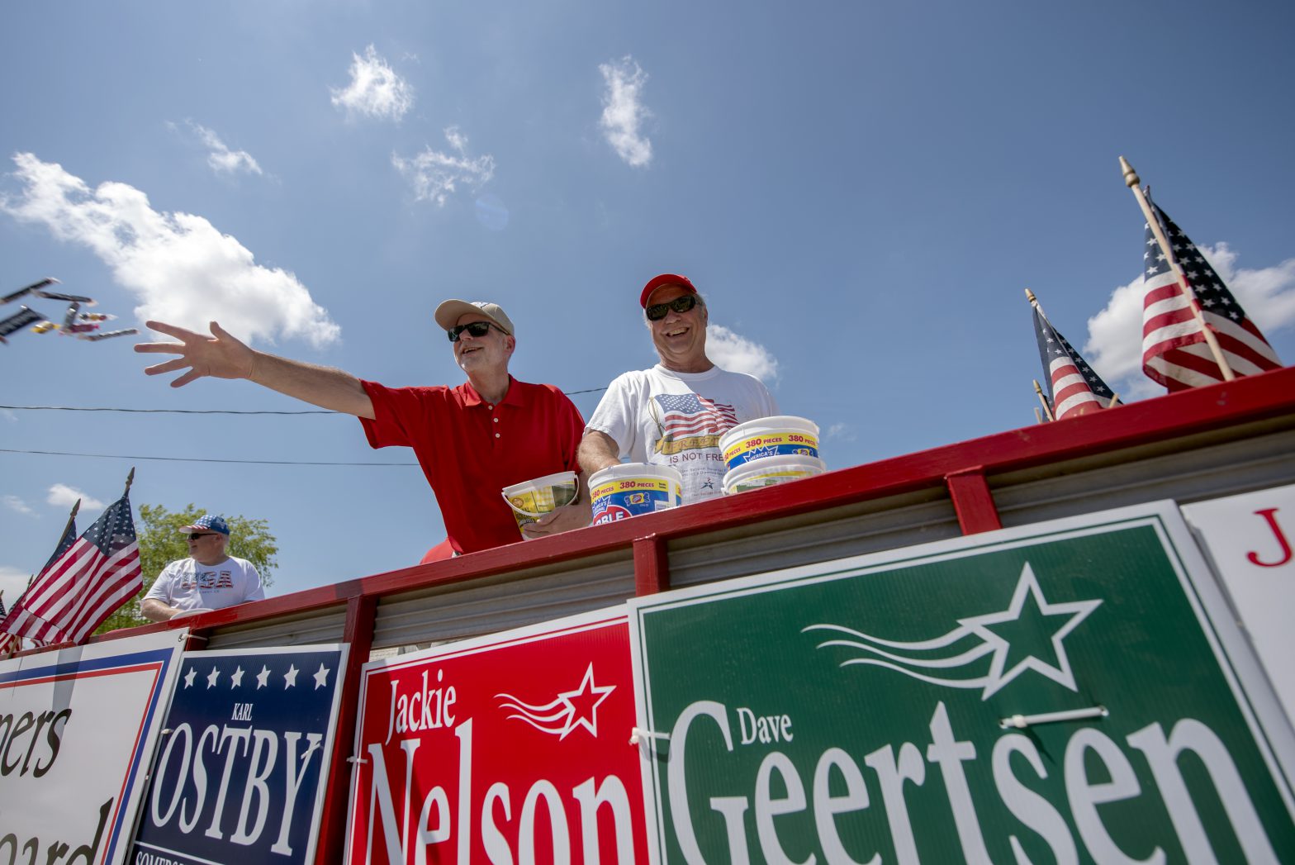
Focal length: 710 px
[request] The man in white t-shirt at (674,397) closer than 28 inches to the lens?
[reply] nope
[request] The plastic candy bucket at (770,439) closer than 23 inches to the lens?
[reply] nope
[request] The red polo shirt at (476,447) closer than 100 inches to the lens?
[reply] yep
[request] The man in red polo shirt at (426,417) closer than 40 inches to the lens?
[reply] nope
[request] The spot at pixel (1045,672) closer than 20 inches to the lens?
[reply] nope
